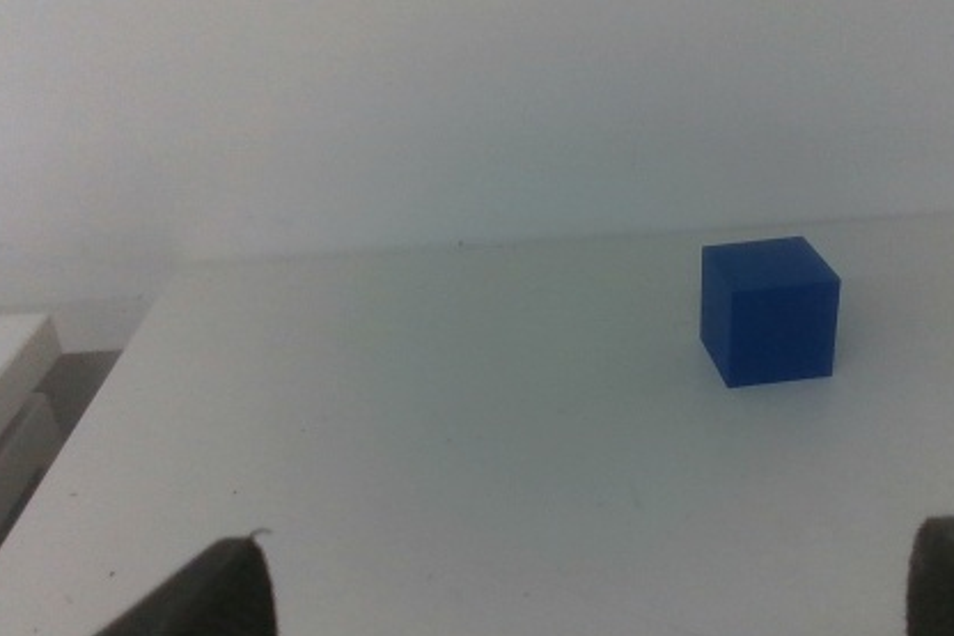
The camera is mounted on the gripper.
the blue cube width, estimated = 64 millimeters
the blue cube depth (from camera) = 456 millimeters
